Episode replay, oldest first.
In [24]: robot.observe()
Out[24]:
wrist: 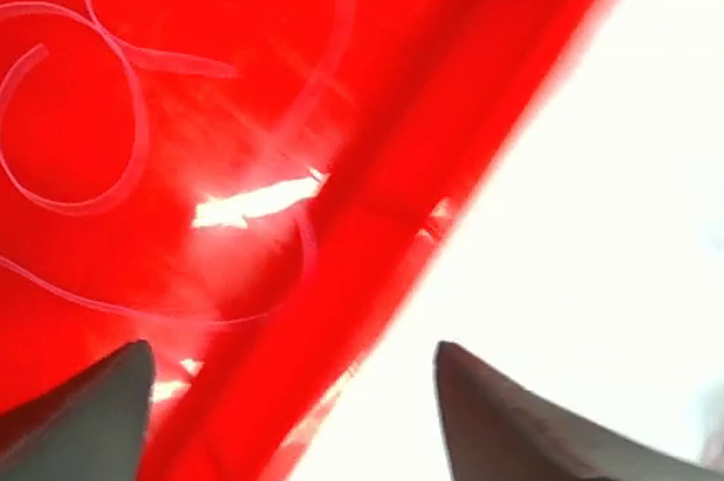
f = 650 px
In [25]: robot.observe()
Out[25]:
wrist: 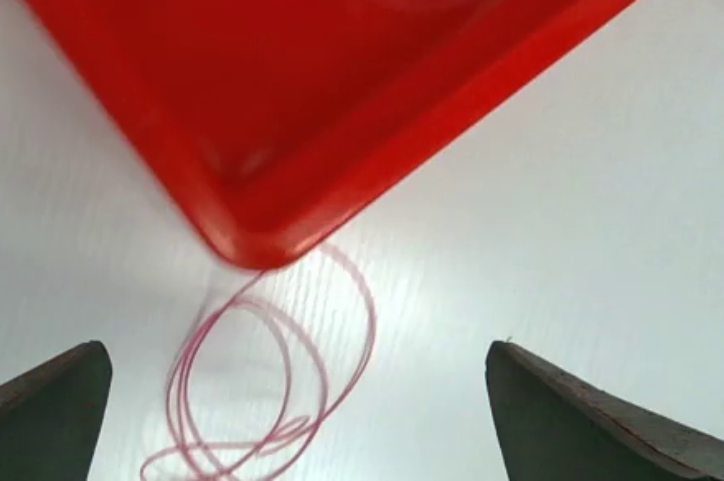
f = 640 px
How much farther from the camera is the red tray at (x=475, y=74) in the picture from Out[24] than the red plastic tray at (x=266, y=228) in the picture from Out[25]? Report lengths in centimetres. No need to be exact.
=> 9 centimetres
